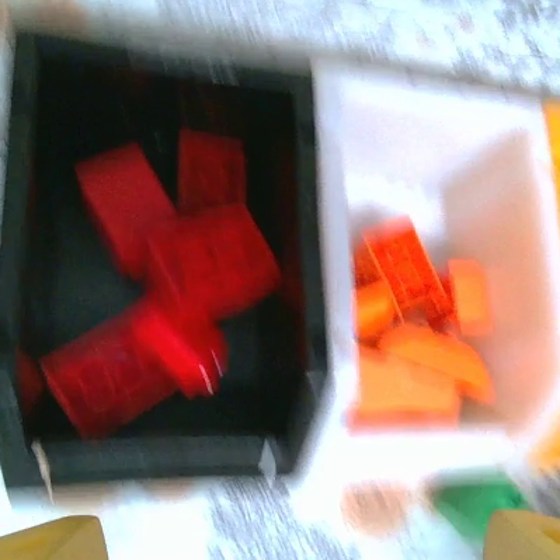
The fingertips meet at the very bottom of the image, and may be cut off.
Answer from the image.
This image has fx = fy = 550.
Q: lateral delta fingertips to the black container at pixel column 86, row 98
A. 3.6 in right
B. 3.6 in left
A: B. 3.6 in left
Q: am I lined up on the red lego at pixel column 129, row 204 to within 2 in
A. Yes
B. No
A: B. No
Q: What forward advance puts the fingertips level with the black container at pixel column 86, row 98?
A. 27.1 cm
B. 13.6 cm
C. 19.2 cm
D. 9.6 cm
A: C. 19.2 cm
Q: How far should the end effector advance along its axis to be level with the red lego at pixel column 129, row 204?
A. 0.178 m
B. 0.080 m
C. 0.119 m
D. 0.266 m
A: A. 0.178 m
